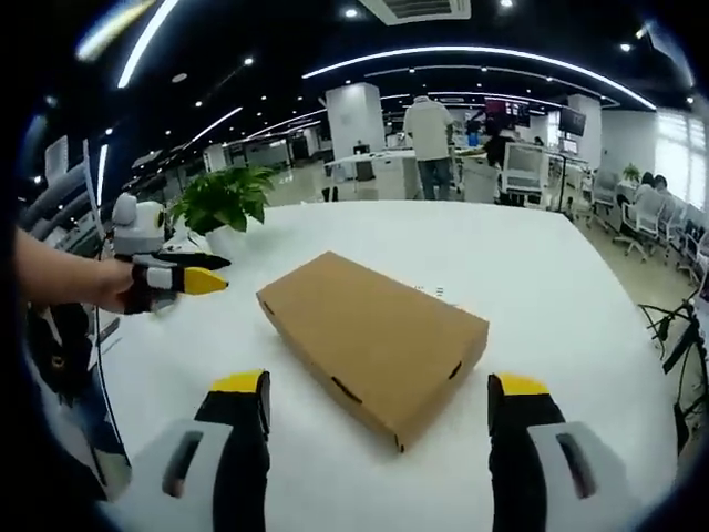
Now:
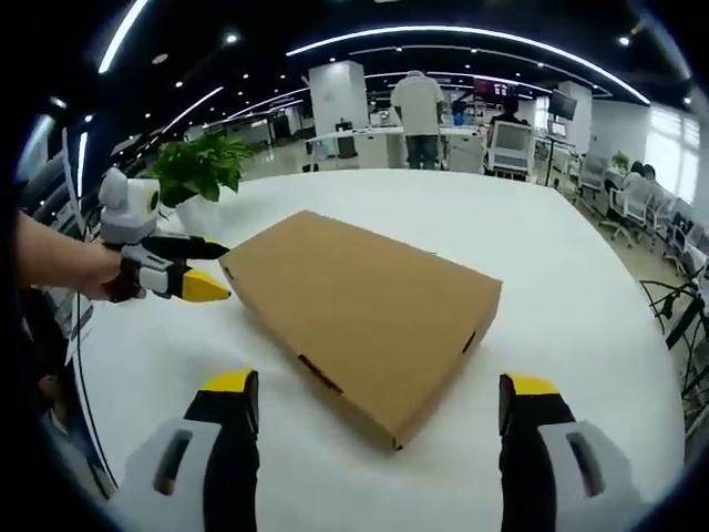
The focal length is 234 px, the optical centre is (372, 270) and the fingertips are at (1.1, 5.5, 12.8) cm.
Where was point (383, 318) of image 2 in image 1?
[390, 349]
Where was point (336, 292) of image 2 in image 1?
[355, 328]
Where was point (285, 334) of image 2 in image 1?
[317, 359]
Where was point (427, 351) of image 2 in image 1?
[421, 374]
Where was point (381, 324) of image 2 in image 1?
[389, 353]
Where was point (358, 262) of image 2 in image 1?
[372, 303]
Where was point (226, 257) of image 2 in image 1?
[264, 291]
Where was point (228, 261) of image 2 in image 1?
[265, 295]
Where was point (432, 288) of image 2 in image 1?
[429, 327]
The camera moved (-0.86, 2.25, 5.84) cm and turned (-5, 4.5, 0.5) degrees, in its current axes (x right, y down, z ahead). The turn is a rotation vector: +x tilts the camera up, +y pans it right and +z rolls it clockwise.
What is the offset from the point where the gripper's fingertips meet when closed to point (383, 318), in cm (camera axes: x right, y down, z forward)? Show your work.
In image 1: (390, 349)
Lens distortion: too large to triangulate
Depth by eye: about 16.1 cm
Right of the camera = (x - centre x) * depth / focal length = (383 - 372) * 16.1 / 234 = 0.8 cm
Down from the camera = (y - centre y) * depth / focal length = (318 - 270) * 16.1 / 234 = 3.3 cm
From the fingertips = (right, down, depth) - fingertips = (0.8, 3.3, 16.1) - (1.1, 5.5, 12.8) = (-0.3, -2.2, 3.3) cm
Between the fingers? no
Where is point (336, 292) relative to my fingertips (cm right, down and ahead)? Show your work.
In image 1: (355, 328)
Lens distortion: too large to triangulate
Depth by eye: about 18.8 cm
Right of the camera = (x - centre x) * depth / focal length = (336 - 372) * 18.8 / 234 = -2.9 cm
Down from the camera = (y - centre y) * depth / focal length = (292 - 270) * 18.8 / 234 = 1.8 cm
From the fingertips = (right, down, depth) - fingertips = (-2.9, 1.8, 18.8) - (1.1, 5.5, 12.8) = (-4.0, -3.7, 6.0) cm
Between the fingers? no
